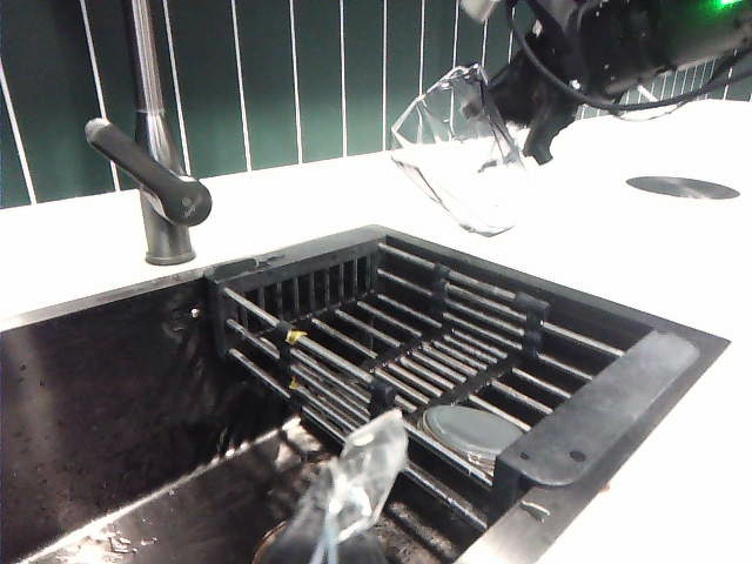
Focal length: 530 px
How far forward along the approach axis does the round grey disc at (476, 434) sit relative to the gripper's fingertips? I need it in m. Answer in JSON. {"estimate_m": 0.210}
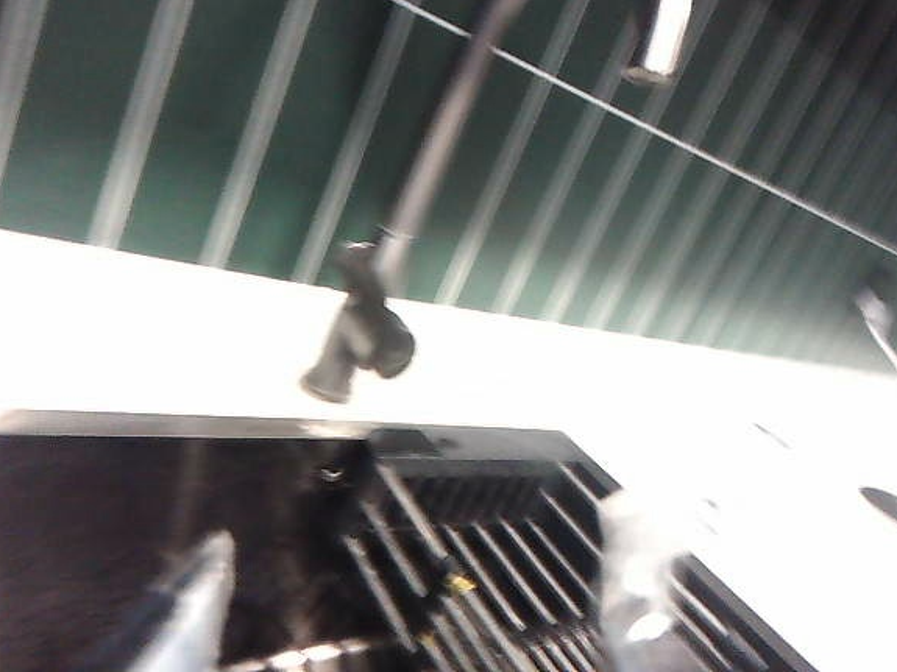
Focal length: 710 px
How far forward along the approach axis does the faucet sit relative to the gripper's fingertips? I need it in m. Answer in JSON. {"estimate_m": 0.340}
